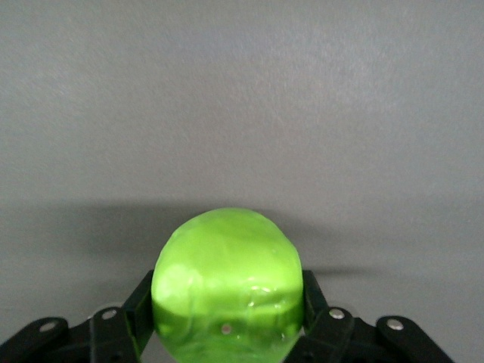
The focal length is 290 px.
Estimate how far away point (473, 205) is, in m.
0.184
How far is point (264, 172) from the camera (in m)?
0.180
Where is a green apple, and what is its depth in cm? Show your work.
Pixel: (228, 283)
Edges: (152, 285), (302, 285)
Span in pixels = 302 − 152 = 150 px
Real span ≈ 6.5 cm
Depth = focal length × real span ÷ span in pixels = 290 × 6.5 ÷ 150 = 12.6 cm
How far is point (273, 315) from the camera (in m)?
0.118
